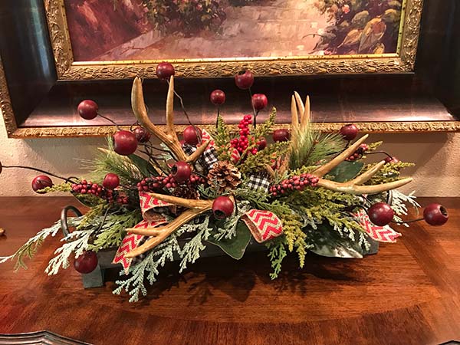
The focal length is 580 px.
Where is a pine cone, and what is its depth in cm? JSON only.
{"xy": [225, 176], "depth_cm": 106.7}
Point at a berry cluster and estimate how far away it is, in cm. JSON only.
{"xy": [165, 182], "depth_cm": 103.9}
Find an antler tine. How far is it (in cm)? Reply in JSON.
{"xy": [362, 188], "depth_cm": 100.1}
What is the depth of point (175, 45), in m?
1.377
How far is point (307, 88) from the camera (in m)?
1.393
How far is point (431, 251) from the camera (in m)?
1.168
